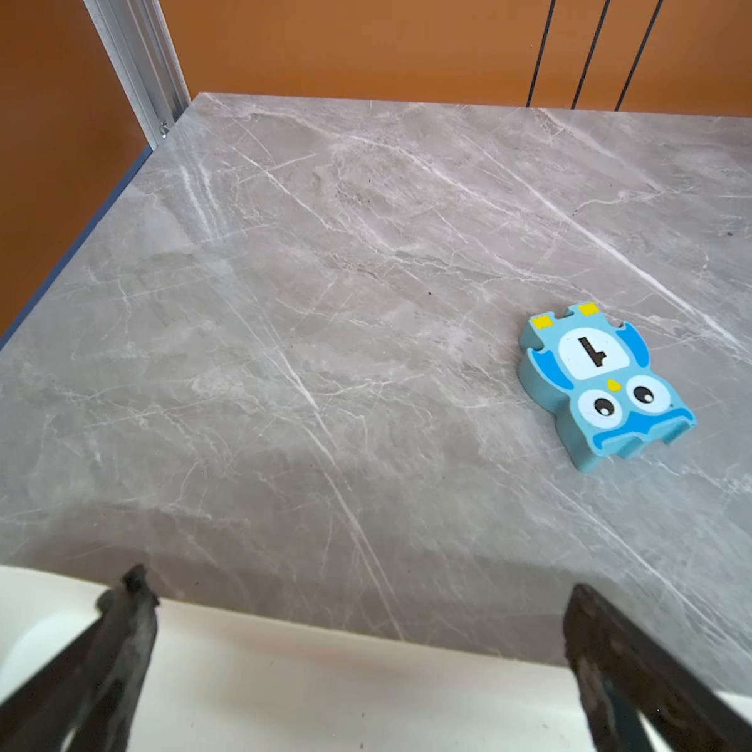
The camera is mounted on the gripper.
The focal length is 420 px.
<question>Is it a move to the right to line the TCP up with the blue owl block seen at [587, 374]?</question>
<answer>yes</answer>
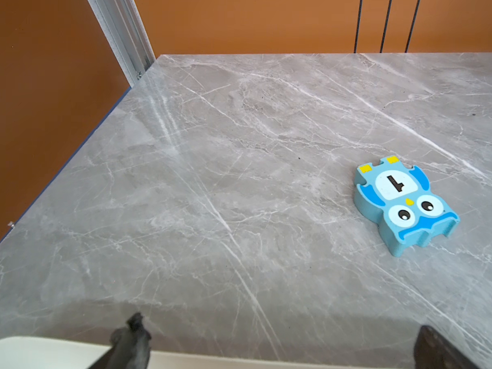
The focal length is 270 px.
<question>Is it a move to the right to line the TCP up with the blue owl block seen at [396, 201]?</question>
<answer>yes</answer>
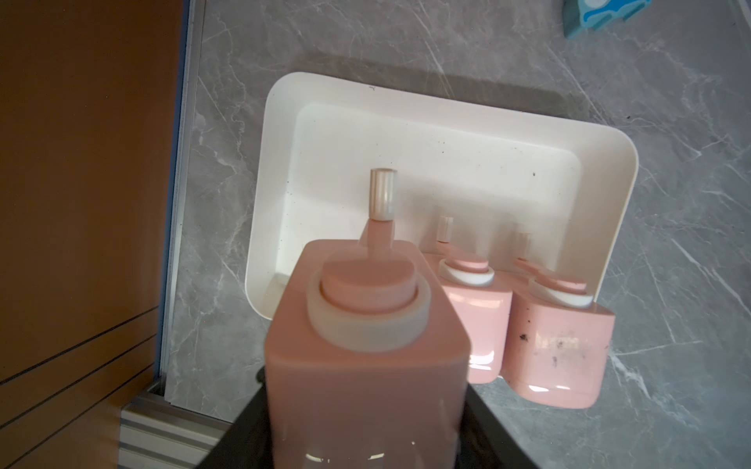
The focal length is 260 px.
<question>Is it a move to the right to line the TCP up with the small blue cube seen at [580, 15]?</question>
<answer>yes</answer>
